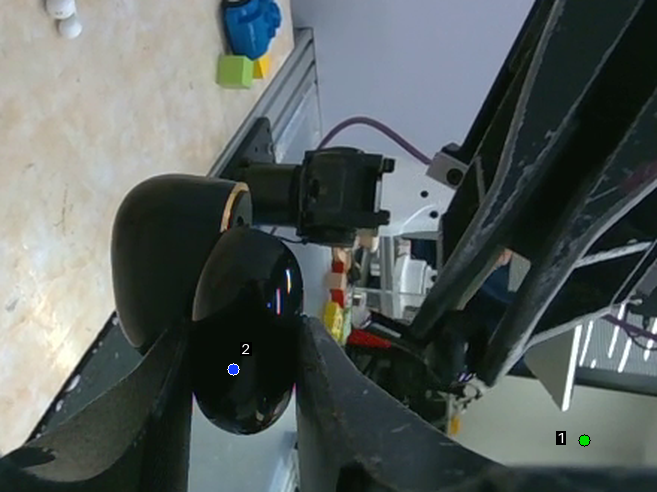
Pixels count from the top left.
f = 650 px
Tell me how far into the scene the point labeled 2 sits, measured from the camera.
12.8 cm
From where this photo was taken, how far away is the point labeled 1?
489.3 cm
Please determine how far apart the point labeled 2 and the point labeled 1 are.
529.4 cm
